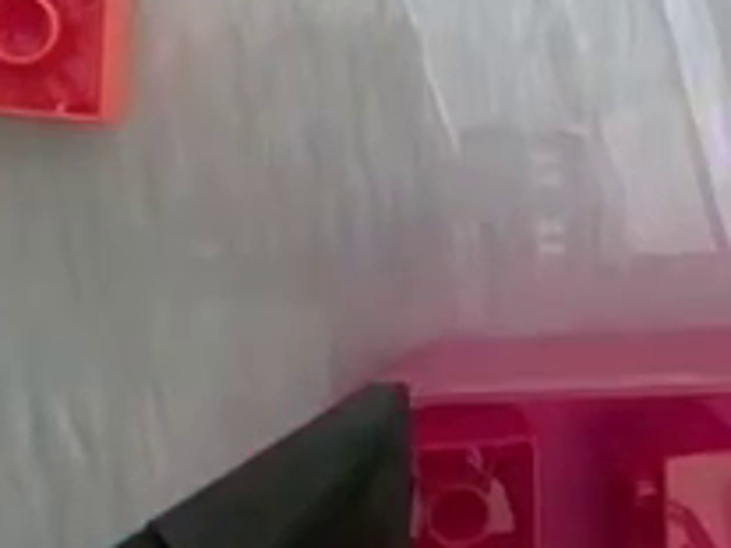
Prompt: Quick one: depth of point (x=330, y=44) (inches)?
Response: 9.3 in.

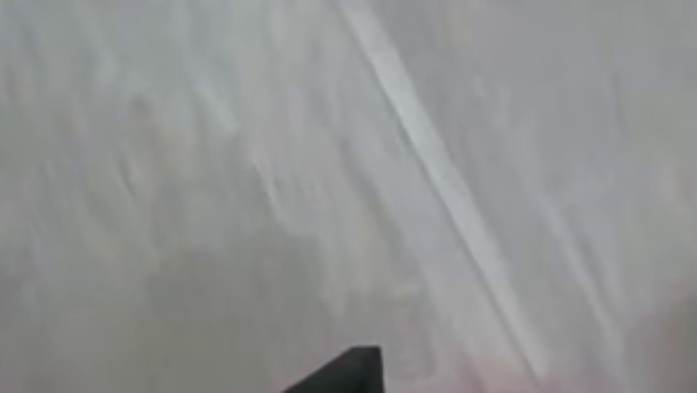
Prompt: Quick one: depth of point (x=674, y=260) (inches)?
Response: 10.9 in.

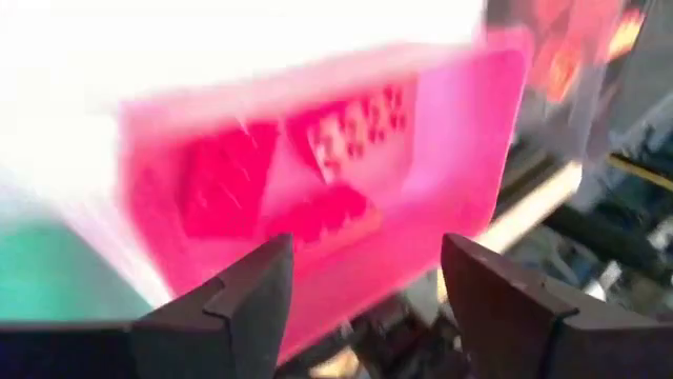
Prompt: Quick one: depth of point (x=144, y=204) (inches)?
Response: 6.4 in.

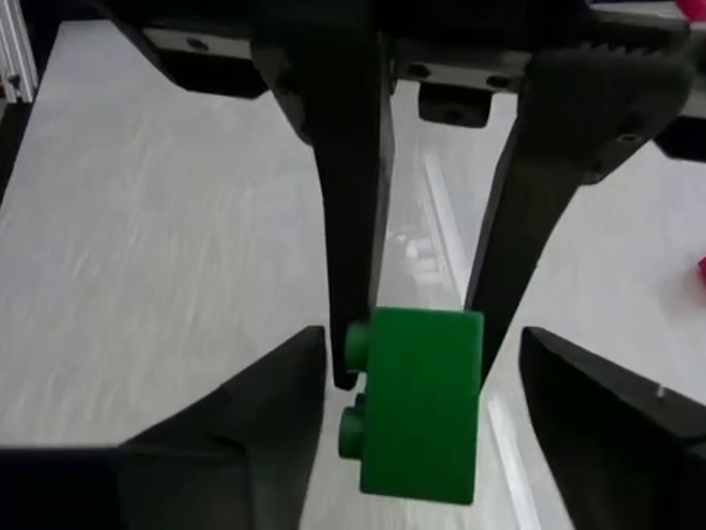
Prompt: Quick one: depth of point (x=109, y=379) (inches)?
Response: 11.6 in.

